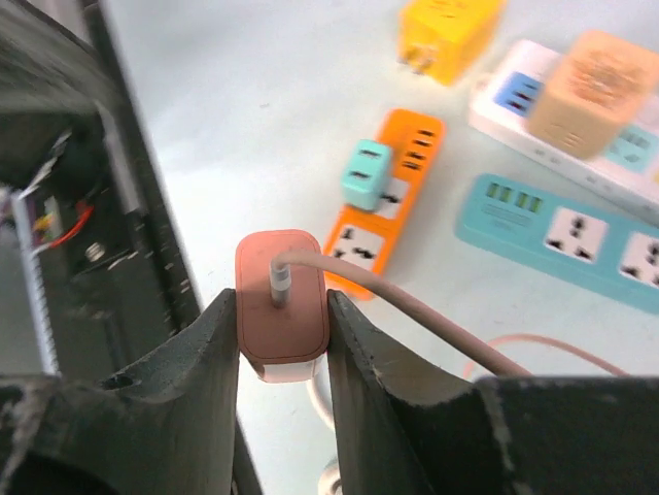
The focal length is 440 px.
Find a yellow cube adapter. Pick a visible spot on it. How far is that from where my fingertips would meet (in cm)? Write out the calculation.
Where the fingertips would meet: pixel (284, 300), depth ≈ 14.9 cm
Yellow cube adapter: pixel (447, 26), depth ≈ 35.3 cm
Forward = object depth - fingertip depth = 35.3 - 14.9 = 20.4 cm
Right of the fingertips ≈ 13.1 cm
Down from the fingertips ≈ -19.6 cm
Total distance = √(forward² + right² + down²) = √(20.4² + 13.1² + (-19.6)²) = 31.2 cm
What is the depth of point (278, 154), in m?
0.422
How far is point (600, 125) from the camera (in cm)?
28.6
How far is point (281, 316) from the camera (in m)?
0.129
